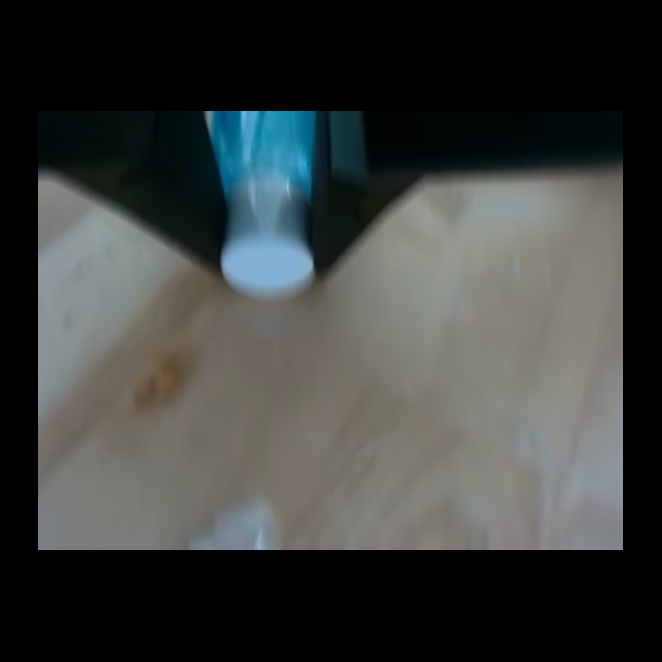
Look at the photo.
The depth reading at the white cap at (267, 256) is 8.8 centimeters.
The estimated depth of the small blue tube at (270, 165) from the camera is 9.5 centimeters.
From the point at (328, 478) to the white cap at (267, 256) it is 4.9 centimeters.
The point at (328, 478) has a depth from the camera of 8.1 centimeters.
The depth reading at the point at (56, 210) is 10.7 centimeters.
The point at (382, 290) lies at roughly 10.5 centimeters from the camera.
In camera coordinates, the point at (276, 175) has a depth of 9.3 centimeters.
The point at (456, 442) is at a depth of 8.7 centimeters.
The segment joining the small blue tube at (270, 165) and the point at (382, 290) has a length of 4.2 centimeters.
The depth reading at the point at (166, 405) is 8.4 centimeters.
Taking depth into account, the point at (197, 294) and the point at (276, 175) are 3.5 centimeters apart.
